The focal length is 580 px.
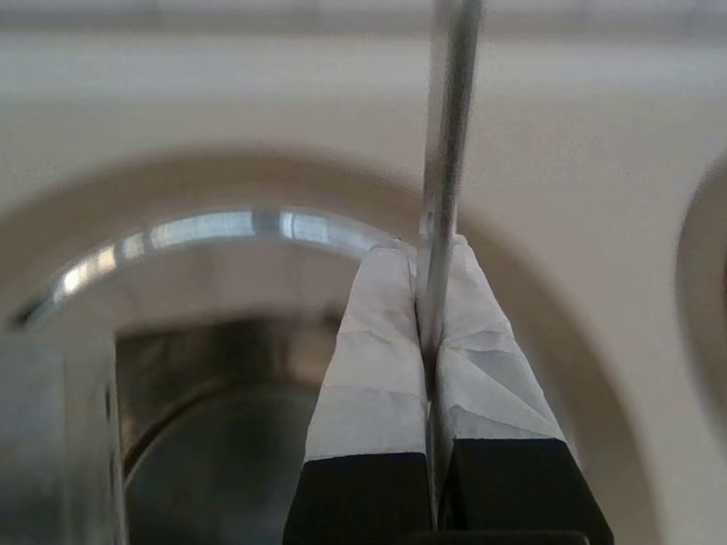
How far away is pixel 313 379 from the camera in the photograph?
23.2cm

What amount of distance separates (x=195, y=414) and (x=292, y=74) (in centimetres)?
18.5

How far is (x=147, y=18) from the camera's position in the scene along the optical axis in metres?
0.30

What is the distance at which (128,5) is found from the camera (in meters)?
0.29

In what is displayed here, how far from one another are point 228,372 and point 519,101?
0.699 ft

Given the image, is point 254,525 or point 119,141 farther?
point 119,141

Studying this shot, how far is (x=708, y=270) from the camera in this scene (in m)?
0.28

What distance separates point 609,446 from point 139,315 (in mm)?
199

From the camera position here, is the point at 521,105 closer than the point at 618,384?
No

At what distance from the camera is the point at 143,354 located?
0.752 feet

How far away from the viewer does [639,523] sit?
0.22 metres

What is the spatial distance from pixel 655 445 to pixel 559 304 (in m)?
0.07

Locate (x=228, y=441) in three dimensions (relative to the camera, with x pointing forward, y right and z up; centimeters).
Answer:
(21.8, -5.2, -6.5)

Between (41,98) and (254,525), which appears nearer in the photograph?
(254,525)

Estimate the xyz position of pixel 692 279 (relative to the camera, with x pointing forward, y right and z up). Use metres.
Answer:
(0.276, 0.159, -0.004)

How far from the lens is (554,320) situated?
0.25 metres

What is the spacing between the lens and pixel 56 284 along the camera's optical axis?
235 millimetres

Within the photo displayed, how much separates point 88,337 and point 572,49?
0.987 ft

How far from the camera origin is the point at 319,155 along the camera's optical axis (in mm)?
286

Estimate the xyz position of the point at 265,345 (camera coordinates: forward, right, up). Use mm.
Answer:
(238, -41, -30)

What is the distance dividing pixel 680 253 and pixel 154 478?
0.853 feet
